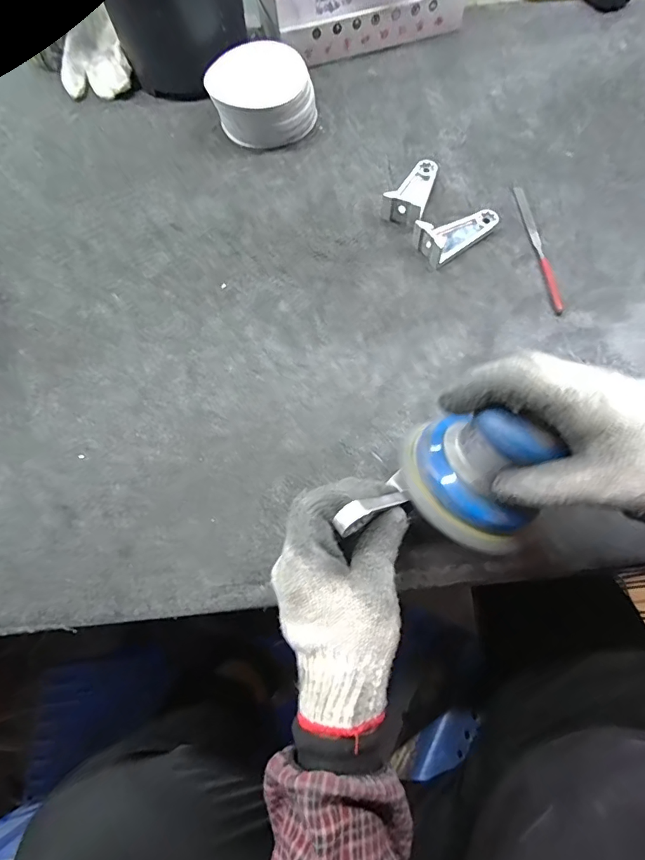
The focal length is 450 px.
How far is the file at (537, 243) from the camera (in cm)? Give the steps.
Edges: (516, 186), (561, 315)
True size ≈ 14.5 cm
Size in the image = √((561 - 516)² + (315 - 186)²) = 137 px
Distance from the camera = focal length · true size / size in the image = 450 · 14.5 / 137 = 47.6 cm
